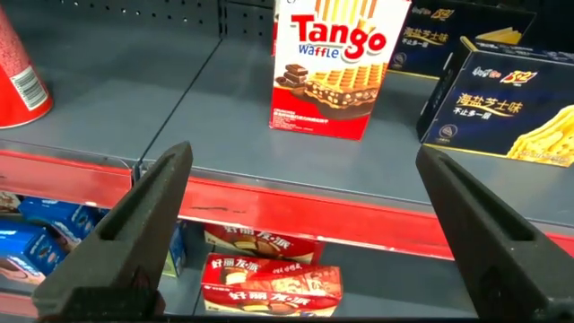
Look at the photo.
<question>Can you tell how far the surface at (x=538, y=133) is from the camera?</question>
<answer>0.299m</answer>
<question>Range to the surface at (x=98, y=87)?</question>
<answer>0.332m</answer>
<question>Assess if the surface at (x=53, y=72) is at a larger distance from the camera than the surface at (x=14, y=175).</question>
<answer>Yes</answer>
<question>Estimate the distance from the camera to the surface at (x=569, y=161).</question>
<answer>0.316m</answer>
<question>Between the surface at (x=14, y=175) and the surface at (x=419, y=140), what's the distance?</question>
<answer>0.407m</answer>
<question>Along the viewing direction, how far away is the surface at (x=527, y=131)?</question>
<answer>0.299m</answer>
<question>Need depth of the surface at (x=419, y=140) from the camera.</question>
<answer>0.333m</answer>
